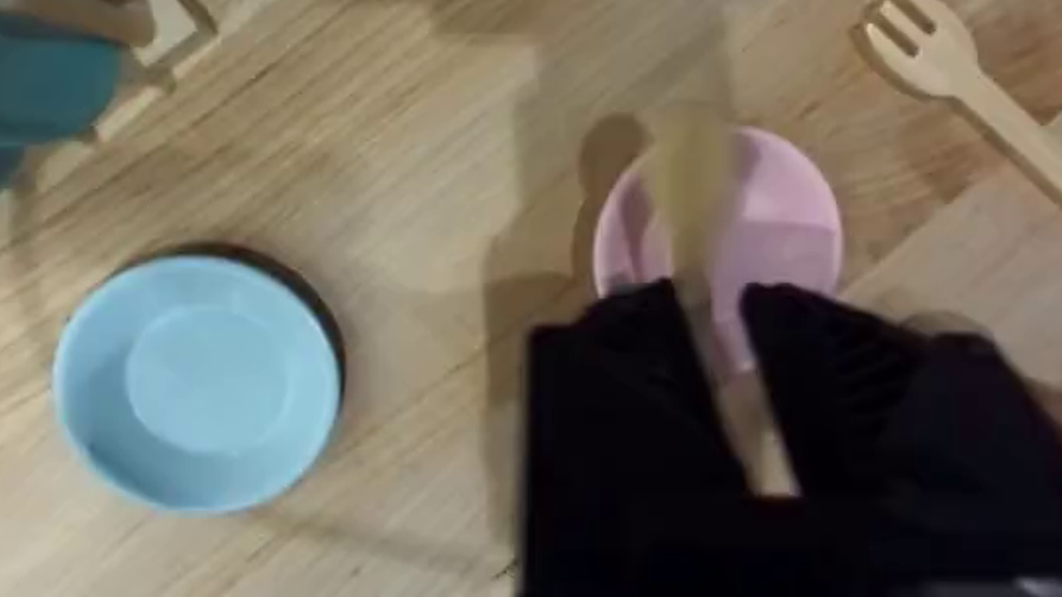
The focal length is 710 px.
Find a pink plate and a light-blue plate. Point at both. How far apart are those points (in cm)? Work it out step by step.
Pink plate: pixel (782, 224), depth ≈ 22.6 cm
Light-blue plate: pixel (197, 368), depth ≈ 21.4 cm
Gap across the image ≈ 18.4 cm
Depth gap = 22.6 - 21.4 = 1.2 cm
Total distance = √(gap across the image² + depth gap²) = √(18.4² + 1.2²) = 18.4 cm
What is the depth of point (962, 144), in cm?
23.7
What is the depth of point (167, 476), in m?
0.21
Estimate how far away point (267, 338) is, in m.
0.21
